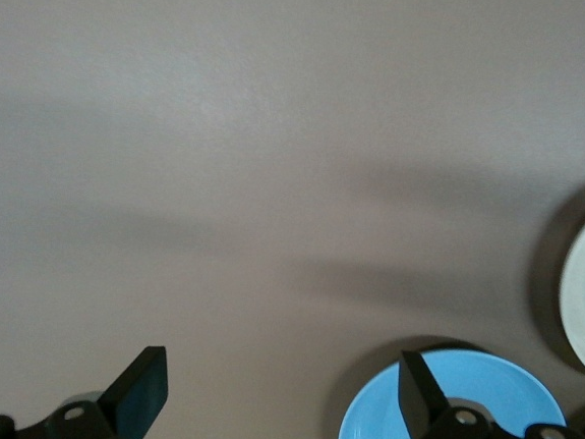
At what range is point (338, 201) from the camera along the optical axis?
33.0 cm

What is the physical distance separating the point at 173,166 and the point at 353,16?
18.9cm

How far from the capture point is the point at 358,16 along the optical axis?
30.0cm

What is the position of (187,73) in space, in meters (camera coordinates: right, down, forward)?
(-0.085, -0.118, 0.322)

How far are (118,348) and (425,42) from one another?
0.383m

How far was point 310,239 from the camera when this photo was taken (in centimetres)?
34.0

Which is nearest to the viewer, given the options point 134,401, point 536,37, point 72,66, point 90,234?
point 134,401

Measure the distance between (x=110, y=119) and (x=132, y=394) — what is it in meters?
0.274

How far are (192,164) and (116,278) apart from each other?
0.130 metres

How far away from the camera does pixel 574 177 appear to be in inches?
12.06

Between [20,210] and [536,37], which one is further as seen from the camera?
[20,210]

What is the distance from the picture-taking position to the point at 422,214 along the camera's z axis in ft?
1.068

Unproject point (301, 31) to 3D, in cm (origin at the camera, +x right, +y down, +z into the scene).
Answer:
(0.7, -14.7, 30.6)

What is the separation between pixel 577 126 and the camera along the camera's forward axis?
299 millimetres

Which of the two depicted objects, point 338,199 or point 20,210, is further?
point 20,210

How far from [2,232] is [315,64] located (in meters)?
0.318

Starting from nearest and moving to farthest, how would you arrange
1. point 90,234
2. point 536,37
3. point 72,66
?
point 536,37
point 72,66
point 90,234

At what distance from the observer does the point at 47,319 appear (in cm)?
38.2

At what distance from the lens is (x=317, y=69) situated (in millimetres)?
311

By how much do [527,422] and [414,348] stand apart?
0.389ft

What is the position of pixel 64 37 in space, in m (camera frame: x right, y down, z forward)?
(-0.185, -0.148, 0.326)

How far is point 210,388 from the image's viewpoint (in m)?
0.380
